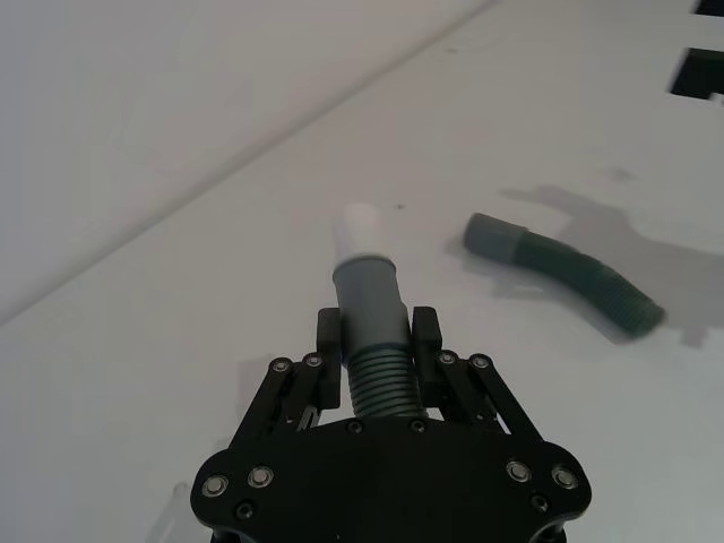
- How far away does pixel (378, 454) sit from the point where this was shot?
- around 10.2 centimeters
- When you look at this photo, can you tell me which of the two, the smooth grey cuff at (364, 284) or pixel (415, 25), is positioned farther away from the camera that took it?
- pixel (415, 25)
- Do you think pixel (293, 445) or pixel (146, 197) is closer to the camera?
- pixel (293, 445)
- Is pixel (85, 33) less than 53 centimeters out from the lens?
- yes
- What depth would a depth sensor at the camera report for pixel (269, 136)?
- around 42.5 centimeters
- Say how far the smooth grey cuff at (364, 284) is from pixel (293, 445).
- around 7.8 centimeters
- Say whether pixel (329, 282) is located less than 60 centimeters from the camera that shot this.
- yes
